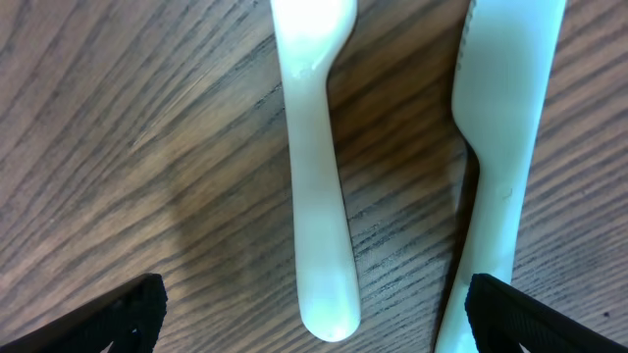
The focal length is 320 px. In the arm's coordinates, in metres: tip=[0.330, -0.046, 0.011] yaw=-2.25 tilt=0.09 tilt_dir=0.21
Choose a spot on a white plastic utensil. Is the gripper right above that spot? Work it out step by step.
White plastic utensil: pixel (319, 197)
Where the gripper would land: (314, 256)
Gap right in the picture ≈ 0.002 m
Gap up in the picture ≈ 0.022 m
Picture right, in the arm's axes = (cos(yaw), sin(yaw)) = (cos(-2.25), sin(-2.25)) = (-0.628, -0.778)
Picture up, in the arm's axes = (-sin(yaw), cos(yaw)) = (0.778, -0.628)
Move = gap right × picture right + gap up × picture up = 0.002 × (-0.628, -0.778) + 0.022 × (0.778, -0.628) = (0.016, -0.015) m
Target = tip + move = (0.330, -0.046) + (0.016, -0.015) = (0.346, -0.061) m
Distance to move = √(0.016² + (-0.015)²) = 0.022 m
Lined up (within 0.02 m)? 0.022 ≥ 0.02, so no
